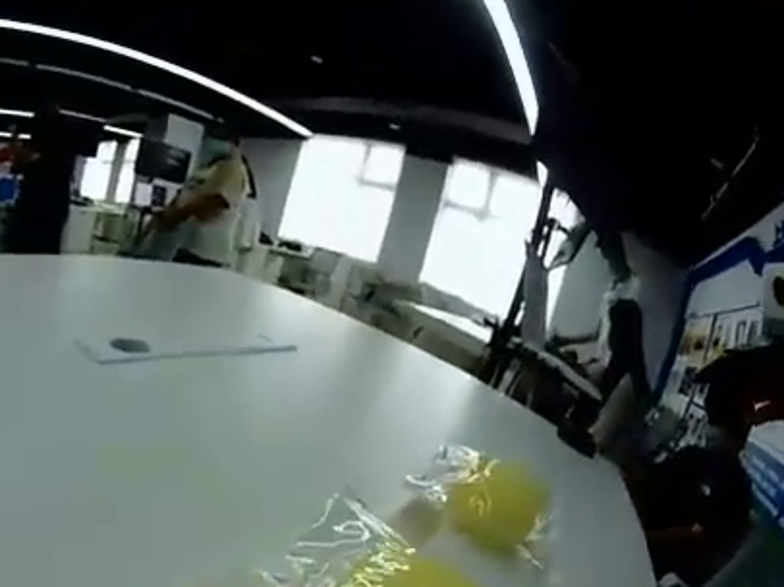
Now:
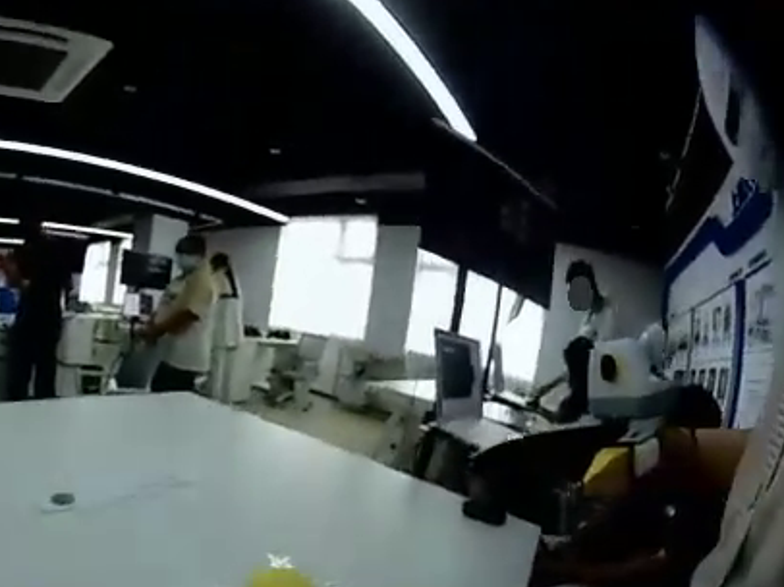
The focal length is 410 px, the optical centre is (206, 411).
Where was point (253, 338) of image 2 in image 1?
[265, 245]
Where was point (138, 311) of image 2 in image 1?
[149, 202]
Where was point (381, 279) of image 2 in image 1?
[401, 207]
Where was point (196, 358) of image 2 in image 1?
[220, 248]
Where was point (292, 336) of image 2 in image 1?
[304, 250]
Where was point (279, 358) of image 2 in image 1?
[288, 268]
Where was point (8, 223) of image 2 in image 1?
[14, 114]
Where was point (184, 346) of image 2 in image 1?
[209, 234]
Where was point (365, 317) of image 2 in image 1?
[381, 242]
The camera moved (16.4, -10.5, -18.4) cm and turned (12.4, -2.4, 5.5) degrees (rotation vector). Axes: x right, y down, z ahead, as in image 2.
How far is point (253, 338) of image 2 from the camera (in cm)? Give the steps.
Same point in image 1: (265, 245)
Lens distortion: too large to triangulate
Depth by eye ≈ 480.2 cm
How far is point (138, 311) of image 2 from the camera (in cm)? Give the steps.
Same point in image 1: (149, 202)
Lens distortion: too large to triangulate
Depth by eye ≈ 395.6 cm
